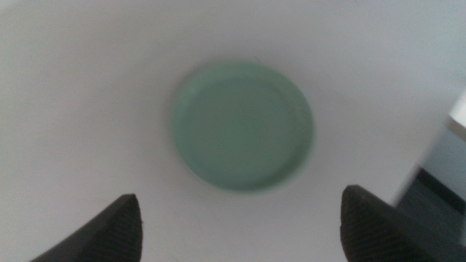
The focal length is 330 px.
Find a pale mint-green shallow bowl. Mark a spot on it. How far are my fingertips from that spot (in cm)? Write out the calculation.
Where the fingertips would meet: at (243, 217), depth ≈ 11.9 cm
Pale mint-green shallow bowl: at (243, 126), depth ≈ 46.1 cm
Ahead = object depth − fingertip depth = 46.1 − 11.9 = 34.2 cm
Right of the fingertips ≈ 1.1 cm
Down from the fingertips ≈ -3.7 cm
Total distance = √(ahead² + right² + down²) = √(34.2² + 1.1² + (-3.7)²) = 34.4 cm
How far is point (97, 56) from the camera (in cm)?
52.6
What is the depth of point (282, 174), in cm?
42.5
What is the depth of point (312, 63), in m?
0.53
